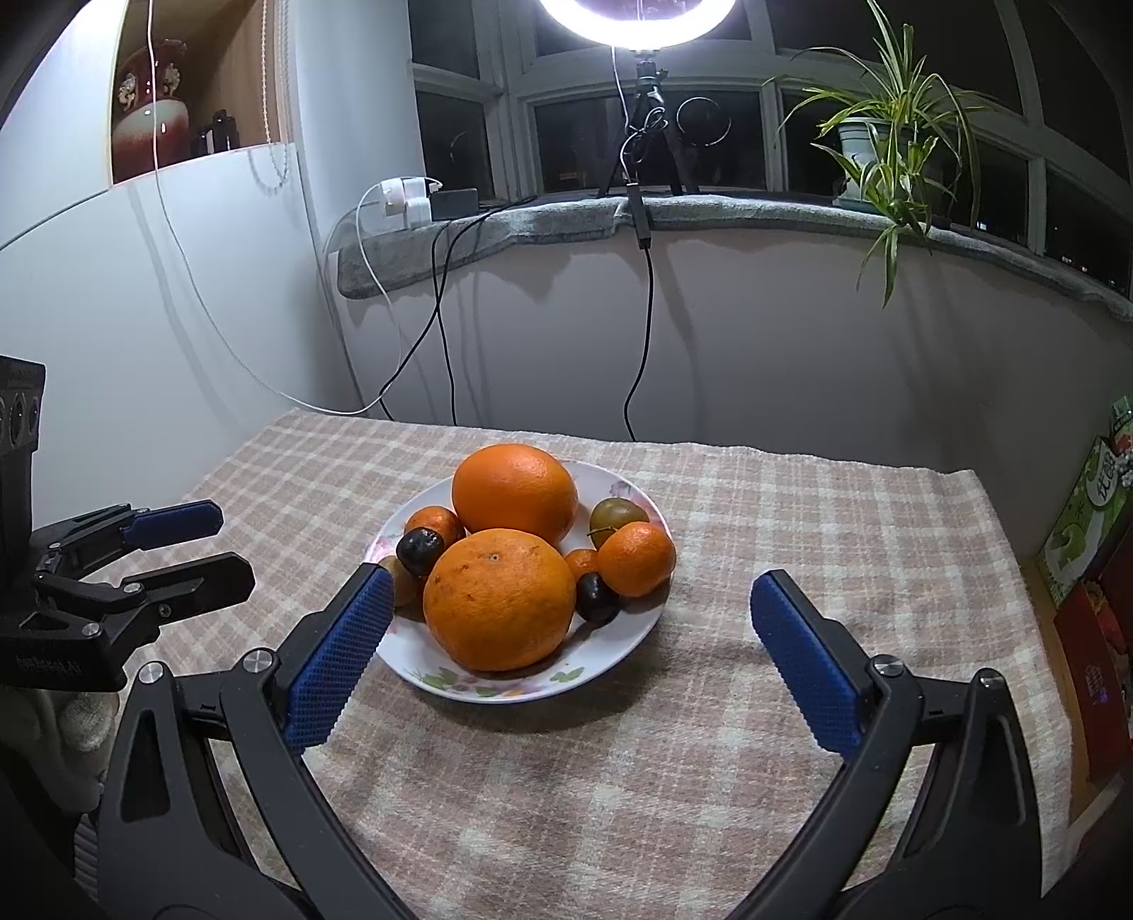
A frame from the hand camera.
[request] I'm curious how wide the tiny orange fruit near (x=639, y=554) is. (Unit: inches)
[reply] About 1.4 inches
[request] For the log: distance between the tiny orange fruit near (x=639, y=554) and the white flowered plate near (x=411, y=650)? (Unit: inches)
[reply] About 4.9 inches
